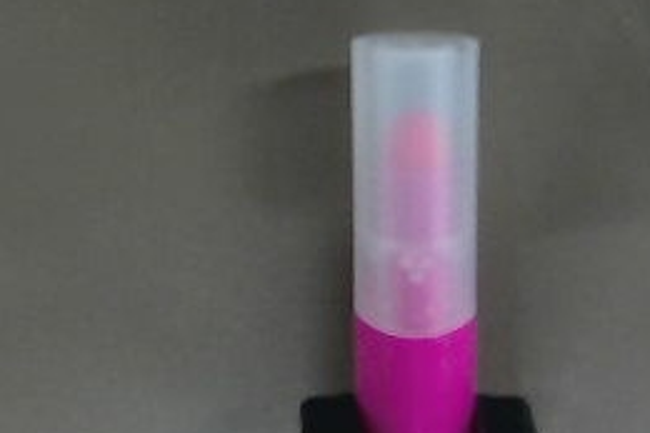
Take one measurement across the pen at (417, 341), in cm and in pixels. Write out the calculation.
Actual size ≈ 1.5 cm
Edges: (356, 341), (476, 341)
Apparent size = 476 - 356 = 120 px
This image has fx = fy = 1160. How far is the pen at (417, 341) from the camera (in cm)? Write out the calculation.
Depth = focal length · actual size / apparent size = 1160 · 1.5 / 120 = 14.5 cm
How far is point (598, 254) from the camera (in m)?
0.162
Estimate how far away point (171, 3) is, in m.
0.163
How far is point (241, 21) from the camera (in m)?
0.162
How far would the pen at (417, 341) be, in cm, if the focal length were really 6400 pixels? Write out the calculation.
Depth = focal length · actual size / apparent size = 6400 · 1.5 / 120 = 80.0 cm
